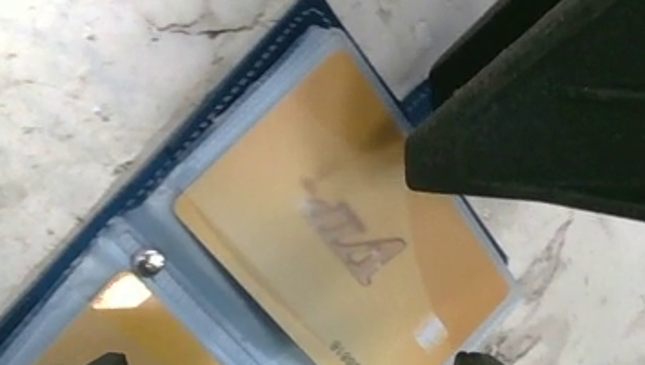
Could you tell me how far apart the spot at pixel (164,100) and the spot at pixel (217,93) really are in mm? A rough figure will do.
roughly 13mm
I'm wondering how far the spot at pixel (644,2) is from the spot at pixel (111,135). (in mm) A rough figure will do.
That's roughly 110mm.
80mm — is the spot at pixel (111,135) closer than that to the camera? Yes or no?
No
Can you tell how far the spot at pixel (217,93) is from the camera in mm? A rough figure will do.
Close to 189mm.
Please report the distance between the lens and the spot at pixel (644,2). (in mm) A rough figure will do.
140mm from the camera.
